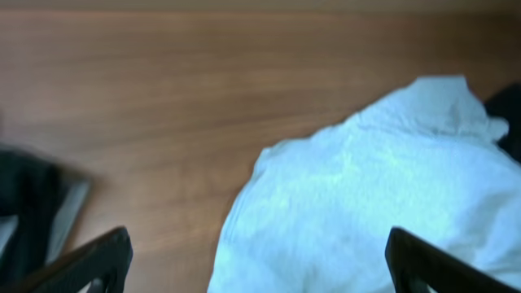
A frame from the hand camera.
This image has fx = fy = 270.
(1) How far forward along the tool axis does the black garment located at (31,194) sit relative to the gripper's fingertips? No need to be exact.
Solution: About 12cm.
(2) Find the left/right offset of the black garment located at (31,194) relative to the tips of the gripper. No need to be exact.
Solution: Maybe 21cm left.
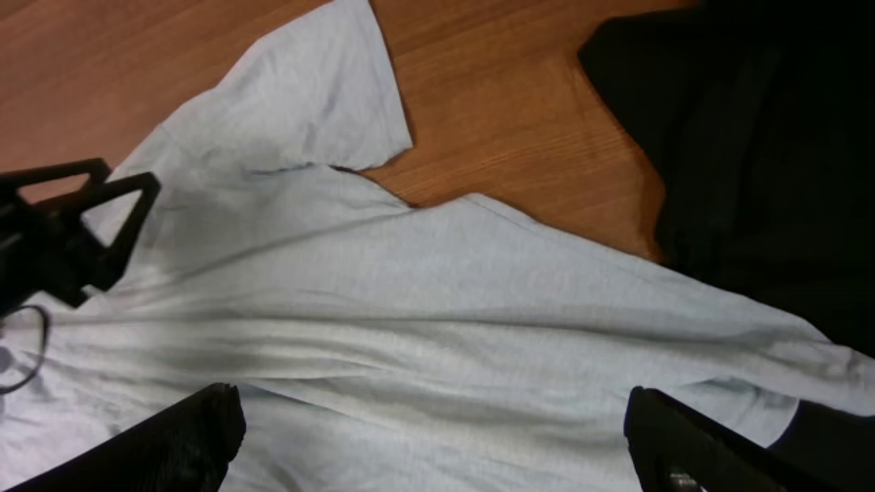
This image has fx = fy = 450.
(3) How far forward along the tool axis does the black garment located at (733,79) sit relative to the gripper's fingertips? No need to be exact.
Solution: About 26cm.
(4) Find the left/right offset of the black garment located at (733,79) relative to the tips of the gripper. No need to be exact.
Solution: Maybe 21cm right.
